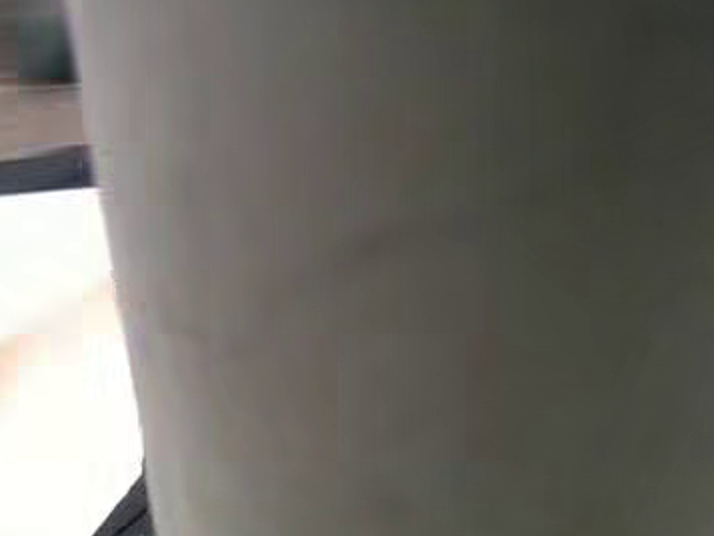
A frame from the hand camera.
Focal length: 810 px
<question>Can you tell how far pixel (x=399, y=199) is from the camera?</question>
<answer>Around 43 millimeters.</answer>
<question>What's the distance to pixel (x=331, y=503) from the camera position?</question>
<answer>51 millimeters.</answer>
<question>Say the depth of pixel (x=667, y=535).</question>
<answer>It's roughly 50 millimeters from the lens.</answer>
